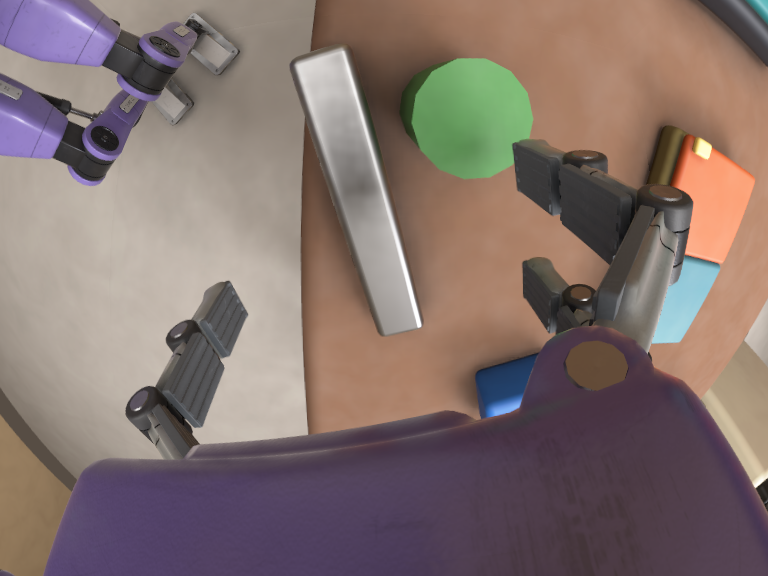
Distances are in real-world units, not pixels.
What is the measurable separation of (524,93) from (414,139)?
0.06 metres

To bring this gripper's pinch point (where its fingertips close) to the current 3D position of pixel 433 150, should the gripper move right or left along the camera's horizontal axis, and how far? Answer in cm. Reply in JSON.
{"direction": "right", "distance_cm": 2.7}

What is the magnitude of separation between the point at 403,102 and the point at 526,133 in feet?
0.24

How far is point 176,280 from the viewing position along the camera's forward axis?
1.15 meters

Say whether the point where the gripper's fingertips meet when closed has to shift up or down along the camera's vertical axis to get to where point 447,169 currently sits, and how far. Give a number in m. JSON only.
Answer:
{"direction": "up", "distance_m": 0.045}

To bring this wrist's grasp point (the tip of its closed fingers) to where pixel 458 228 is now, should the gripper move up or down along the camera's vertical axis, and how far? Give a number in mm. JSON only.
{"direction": "up", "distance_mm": 31}

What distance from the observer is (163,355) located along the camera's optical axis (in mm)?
1357

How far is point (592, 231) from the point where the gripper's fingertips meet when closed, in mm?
89

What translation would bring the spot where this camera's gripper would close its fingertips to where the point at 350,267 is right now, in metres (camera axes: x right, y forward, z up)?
(-0.020, 0.107, 0.004)

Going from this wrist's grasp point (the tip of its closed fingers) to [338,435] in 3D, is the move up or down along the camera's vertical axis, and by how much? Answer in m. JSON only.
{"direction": "down", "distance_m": 0.030}

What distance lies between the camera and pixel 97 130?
45.0 centimetres

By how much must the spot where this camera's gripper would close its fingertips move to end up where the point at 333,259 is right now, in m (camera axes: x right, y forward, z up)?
(-0.032, 0.103, 0.009)

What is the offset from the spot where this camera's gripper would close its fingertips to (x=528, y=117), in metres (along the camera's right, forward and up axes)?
(0.074, -0.002, 0.071)

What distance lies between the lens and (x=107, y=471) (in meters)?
0.03

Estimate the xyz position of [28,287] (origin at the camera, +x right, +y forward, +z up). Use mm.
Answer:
(-1788, 1106, 3)

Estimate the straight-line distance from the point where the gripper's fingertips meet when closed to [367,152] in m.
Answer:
0.07

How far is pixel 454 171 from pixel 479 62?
2.14 inches

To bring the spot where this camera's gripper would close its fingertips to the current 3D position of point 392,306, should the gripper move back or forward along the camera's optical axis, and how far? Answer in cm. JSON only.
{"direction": "forward", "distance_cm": 9.6}

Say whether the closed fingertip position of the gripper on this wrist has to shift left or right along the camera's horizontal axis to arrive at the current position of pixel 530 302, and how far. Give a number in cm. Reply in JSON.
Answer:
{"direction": "right", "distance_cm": 7.1}

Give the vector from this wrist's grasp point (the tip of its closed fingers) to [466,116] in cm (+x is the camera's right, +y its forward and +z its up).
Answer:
(4.2, -0.2, 6.8)
